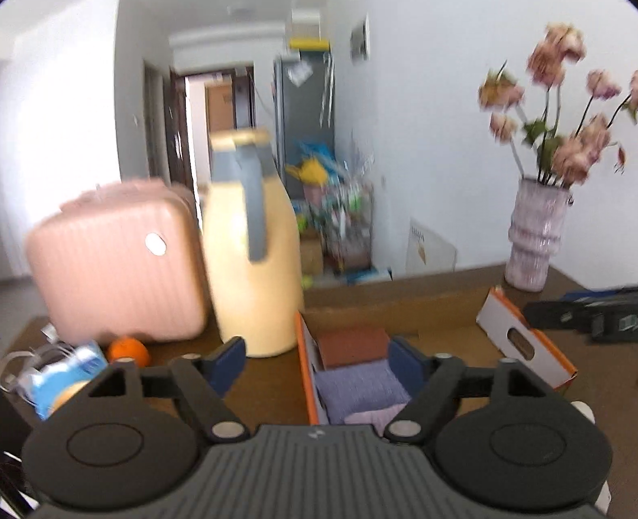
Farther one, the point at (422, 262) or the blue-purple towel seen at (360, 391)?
the point at (422, 262)
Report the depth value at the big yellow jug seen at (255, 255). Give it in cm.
approx. 34.1 centimetres
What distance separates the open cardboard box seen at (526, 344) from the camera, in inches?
approx. 13.6 inches
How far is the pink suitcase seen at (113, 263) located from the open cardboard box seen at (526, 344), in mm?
approx. 596 millimetres
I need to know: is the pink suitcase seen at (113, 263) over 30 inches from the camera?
no
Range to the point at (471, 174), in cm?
approx. 103.2 centimetres
